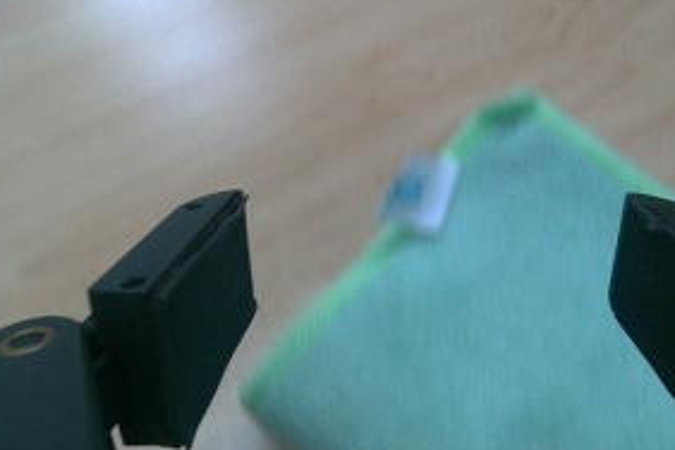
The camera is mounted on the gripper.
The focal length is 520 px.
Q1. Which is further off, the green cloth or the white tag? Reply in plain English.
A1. Comparing the white tag and the green cloth, the more distant object is the white tag.

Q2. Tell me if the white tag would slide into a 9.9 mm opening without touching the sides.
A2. no

